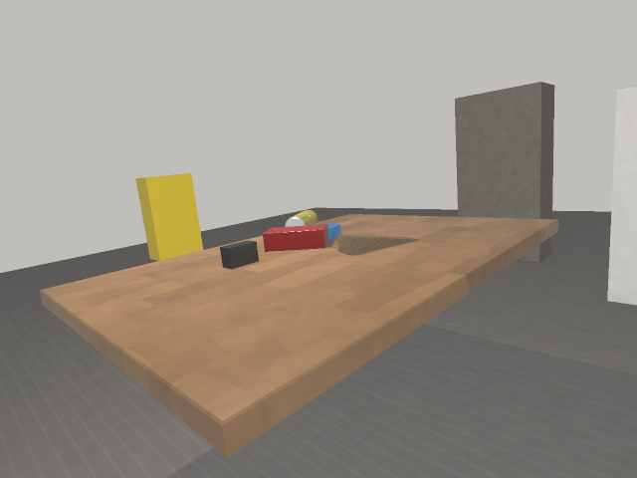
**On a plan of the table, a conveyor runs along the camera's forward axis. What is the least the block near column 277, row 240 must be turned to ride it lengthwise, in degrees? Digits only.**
80

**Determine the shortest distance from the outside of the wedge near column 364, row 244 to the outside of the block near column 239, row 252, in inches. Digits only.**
6.2

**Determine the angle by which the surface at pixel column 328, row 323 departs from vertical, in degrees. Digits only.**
90

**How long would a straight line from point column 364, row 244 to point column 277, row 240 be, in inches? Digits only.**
7.8

